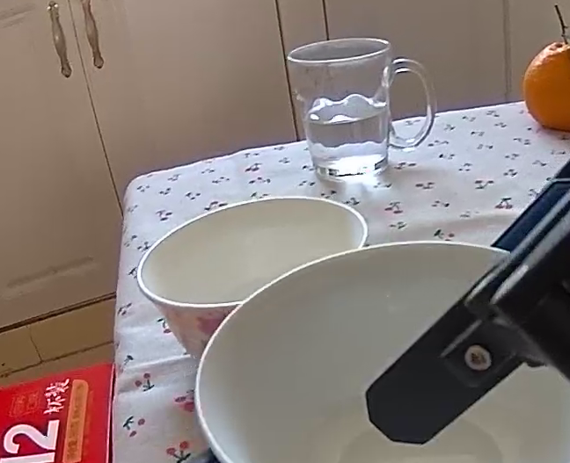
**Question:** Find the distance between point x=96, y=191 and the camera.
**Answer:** 1.242 m from the camera.

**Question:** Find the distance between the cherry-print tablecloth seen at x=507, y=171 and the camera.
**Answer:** 0.473 m from the camera.

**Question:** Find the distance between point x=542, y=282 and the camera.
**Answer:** 0.084 m from the camera.

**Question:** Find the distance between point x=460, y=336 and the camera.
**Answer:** 0.116 m from the camera.

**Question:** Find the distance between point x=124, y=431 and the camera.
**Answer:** 0.288 m from the camera.

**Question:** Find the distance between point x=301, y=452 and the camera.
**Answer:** 0.167 m from the camera.

